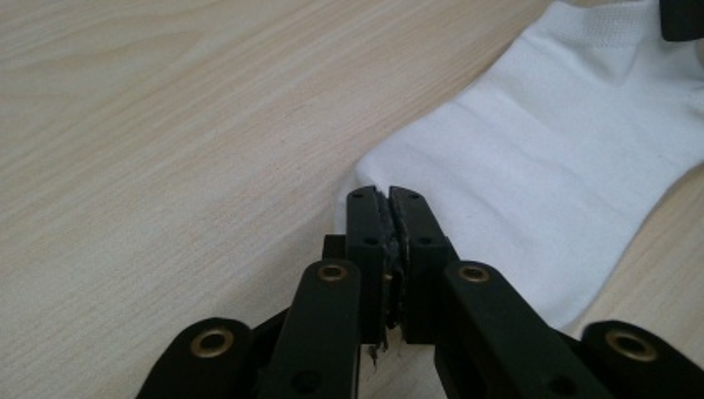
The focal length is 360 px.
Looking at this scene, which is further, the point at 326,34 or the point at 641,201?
the point at 326,34

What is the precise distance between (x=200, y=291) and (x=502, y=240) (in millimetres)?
94

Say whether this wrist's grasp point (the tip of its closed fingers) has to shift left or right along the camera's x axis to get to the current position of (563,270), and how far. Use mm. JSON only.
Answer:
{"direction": "right", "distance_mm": 54}

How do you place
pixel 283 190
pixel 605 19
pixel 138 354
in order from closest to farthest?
pixel 138 354 → pixel 283 190 → pixel 605 19

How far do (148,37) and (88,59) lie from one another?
0.025 m

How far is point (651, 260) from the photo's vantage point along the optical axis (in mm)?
133

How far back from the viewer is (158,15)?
0.161 m

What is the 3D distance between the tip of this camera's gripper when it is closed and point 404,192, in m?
0.016

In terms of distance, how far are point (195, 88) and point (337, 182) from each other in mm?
71

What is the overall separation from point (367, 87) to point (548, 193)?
83mm

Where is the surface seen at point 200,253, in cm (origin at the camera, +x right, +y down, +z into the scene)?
(-5.0, 1.8, 11.8)

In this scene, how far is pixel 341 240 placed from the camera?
90 mm

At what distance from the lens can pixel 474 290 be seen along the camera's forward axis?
0.066 metres

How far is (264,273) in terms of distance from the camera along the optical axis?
4.62 inches

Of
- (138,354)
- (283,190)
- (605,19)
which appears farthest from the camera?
(605,19)

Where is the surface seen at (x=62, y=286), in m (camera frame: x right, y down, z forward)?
(-0.089, 0.027, 0.110)

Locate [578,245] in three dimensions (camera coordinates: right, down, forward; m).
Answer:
(0.072, 0.014, 0.114)

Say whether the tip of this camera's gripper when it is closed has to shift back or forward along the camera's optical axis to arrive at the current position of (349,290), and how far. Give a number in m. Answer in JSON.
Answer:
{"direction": "back", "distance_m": 0.046}

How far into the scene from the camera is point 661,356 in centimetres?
5.3

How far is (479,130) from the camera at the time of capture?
13.6cm

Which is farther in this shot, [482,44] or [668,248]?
[482,44]

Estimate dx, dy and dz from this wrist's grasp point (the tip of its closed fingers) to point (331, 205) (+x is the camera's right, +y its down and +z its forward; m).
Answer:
(-0.017, -0.005, 0.016)

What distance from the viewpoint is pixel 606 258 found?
0.417ft

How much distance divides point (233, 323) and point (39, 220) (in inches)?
3.93

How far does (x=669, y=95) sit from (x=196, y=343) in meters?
0.206

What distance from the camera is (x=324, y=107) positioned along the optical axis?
149 millimetres
